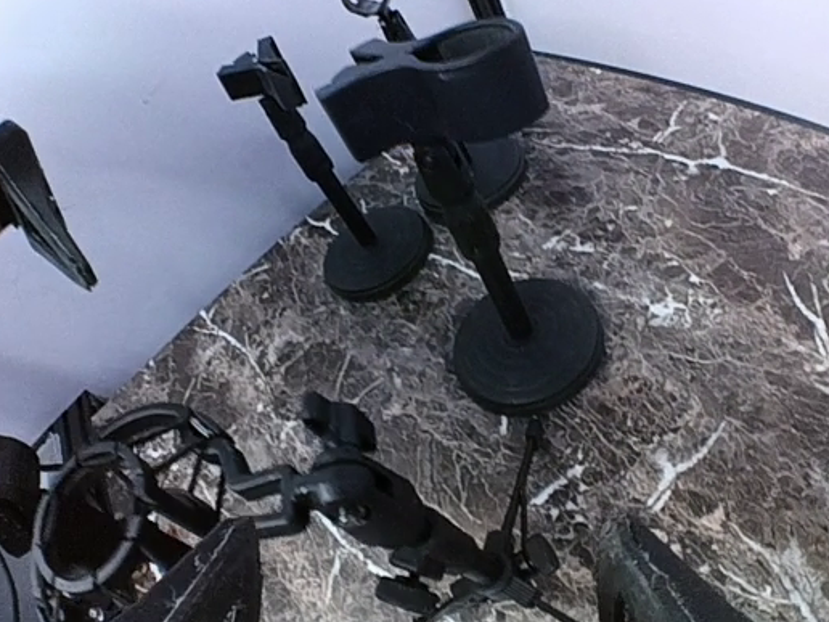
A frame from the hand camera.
1. How far are the gripper fingertips from the close black mount at x=379, y=253?
Options: 0.295 meters | 0.413 meters | 0.578 meters
0.413 meters
